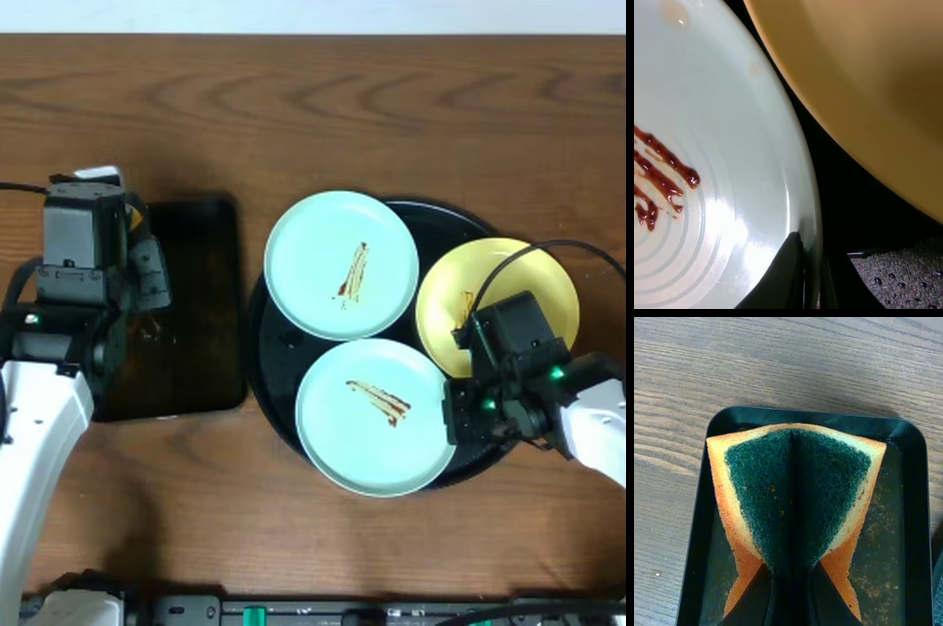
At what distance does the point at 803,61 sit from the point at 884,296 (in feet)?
0.28

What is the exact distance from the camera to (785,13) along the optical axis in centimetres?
7.0

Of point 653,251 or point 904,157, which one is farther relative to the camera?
point 653,251

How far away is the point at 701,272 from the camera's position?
0.11 metres

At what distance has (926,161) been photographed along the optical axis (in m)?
0.07

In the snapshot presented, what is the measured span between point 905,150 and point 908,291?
0.06 m

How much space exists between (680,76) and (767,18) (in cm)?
4.5

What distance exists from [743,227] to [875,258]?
1.90 inches

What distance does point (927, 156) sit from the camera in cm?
6.7

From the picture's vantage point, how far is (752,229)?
10.3 cm

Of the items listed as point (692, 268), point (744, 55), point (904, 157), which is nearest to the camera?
point (904, 157)

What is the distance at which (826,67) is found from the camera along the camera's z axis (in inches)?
2.80

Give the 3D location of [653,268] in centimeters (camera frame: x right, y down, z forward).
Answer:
(-5.6, 4.8, 12.1)

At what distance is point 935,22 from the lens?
64 mm

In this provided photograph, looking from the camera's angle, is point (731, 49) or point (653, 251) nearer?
point (731, 49)

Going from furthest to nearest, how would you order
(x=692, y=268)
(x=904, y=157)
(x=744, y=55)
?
(x=692, y=268) > (x=744, y=55) > (x=904, y=157)

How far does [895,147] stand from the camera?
6.8cm

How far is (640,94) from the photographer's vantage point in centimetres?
10.6

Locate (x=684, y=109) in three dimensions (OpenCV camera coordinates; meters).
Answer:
(-0.037, -0.016, 0.102)

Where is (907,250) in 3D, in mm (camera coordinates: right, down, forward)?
(40, 32, 91)

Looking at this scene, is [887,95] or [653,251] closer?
[887,95]

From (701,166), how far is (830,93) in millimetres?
58

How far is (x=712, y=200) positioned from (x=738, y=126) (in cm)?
3.0
